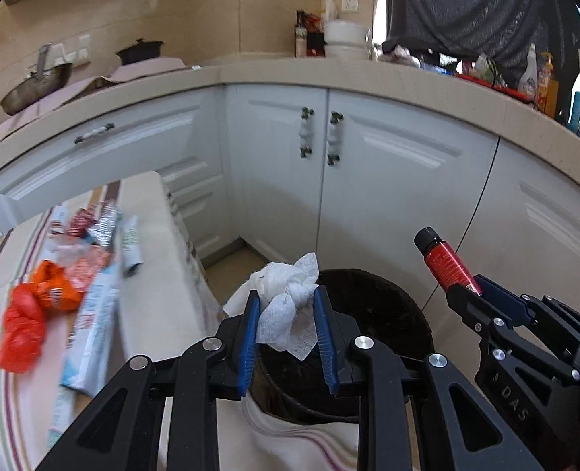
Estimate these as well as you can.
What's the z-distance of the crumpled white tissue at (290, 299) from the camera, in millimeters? I'd say 111 mm.
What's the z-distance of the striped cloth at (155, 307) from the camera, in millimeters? I'd say 167 mm.
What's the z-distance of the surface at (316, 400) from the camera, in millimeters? I'd say 343 mm.
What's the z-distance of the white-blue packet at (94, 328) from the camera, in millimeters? I'd say 121 mm.
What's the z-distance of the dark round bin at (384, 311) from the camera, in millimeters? I'd say 422 mm.
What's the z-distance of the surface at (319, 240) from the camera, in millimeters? I'd say 679 mm.
